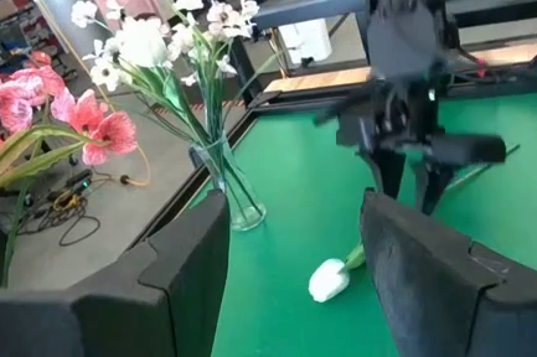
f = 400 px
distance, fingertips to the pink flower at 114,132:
6.1 inches
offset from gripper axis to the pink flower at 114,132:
3.7 inches to the left, then 0.8 inches down
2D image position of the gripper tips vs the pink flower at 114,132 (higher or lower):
lower
